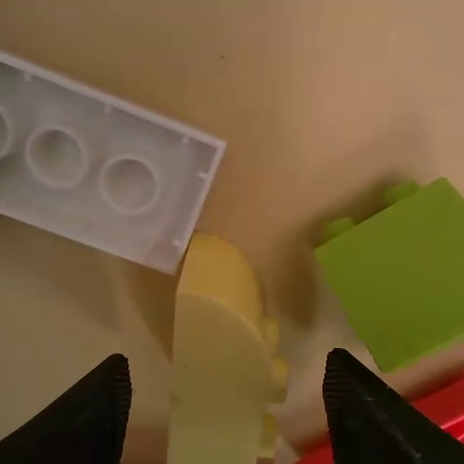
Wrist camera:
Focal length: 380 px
Left/right direction to push the green block near <431, 275> to the yellow curved block near <219, 386>: left.
The way the yellow curved block near <219, 386> must go, vertically in the frame, to land at the green block near <431, 275> is up.
